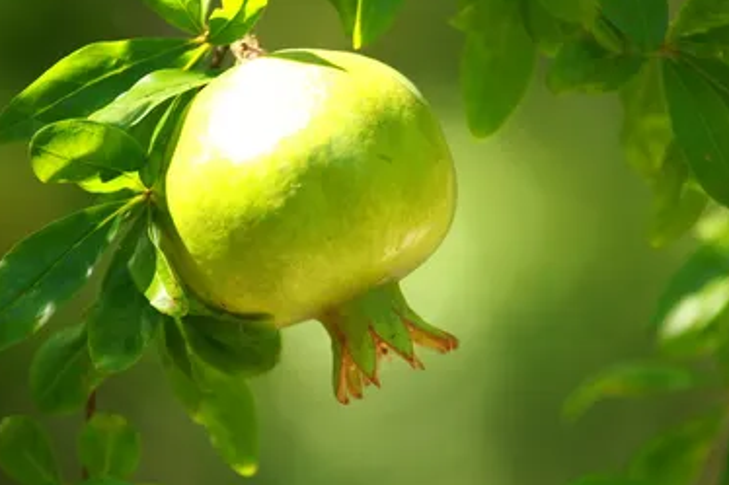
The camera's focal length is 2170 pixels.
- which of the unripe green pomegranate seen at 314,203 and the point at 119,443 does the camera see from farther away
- the point at 119,443
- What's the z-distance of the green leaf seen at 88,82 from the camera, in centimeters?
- around 51.2 cm
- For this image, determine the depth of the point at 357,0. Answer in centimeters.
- around 54.1 cm
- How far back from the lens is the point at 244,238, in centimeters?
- around 48.7 cm
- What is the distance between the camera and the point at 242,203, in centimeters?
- around 48.6 cm
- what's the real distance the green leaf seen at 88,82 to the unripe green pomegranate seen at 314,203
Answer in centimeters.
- around 6.7 cm
